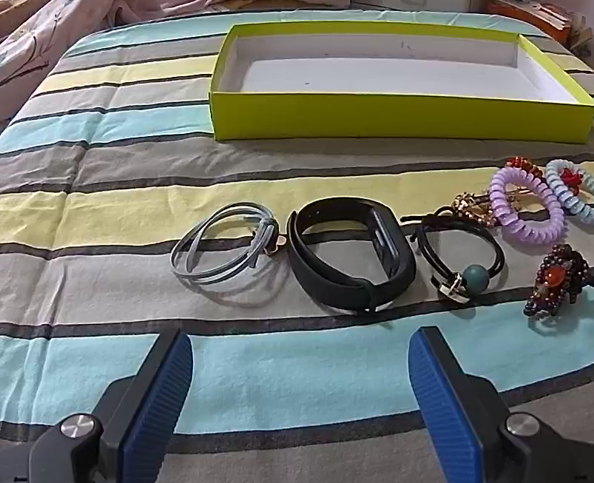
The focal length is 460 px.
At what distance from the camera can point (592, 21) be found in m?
1.275

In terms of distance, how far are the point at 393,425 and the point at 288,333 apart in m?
0.058

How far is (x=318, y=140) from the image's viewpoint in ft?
0.947

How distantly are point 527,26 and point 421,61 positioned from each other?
0.790ft

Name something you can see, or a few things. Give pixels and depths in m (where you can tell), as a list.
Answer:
- purple coil (527, 204): 0.244 m
- light blue coil (581, 193)
- empty yellow-green box (402, 119): 0.280 m
- grey cord bracelet (224, 252)
- black band (351, 252)
- teal bead (476, 279): 0.193 m

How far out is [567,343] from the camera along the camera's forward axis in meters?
0.175

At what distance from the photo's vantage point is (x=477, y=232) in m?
0.226

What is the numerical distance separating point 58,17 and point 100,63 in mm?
322

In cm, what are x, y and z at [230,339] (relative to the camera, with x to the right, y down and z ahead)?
(-2.7, 4.0, 18.4)

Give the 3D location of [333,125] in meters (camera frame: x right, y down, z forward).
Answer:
(0.023, -0.074, 0.283)

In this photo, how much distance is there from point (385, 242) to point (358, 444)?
9.4 centimetres

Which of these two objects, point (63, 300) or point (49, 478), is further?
point (63, 300)

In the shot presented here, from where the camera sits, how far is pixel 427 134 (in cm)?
28.8

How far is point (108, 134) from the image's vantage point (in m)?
0.298

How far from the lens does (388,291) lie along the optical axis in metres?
0.189

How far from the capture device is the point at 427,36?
1.254 feet

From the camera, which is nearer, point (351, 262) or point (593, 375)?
point (593, 375)

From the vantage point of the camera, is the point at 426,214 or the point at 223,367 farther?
the point at 426,214
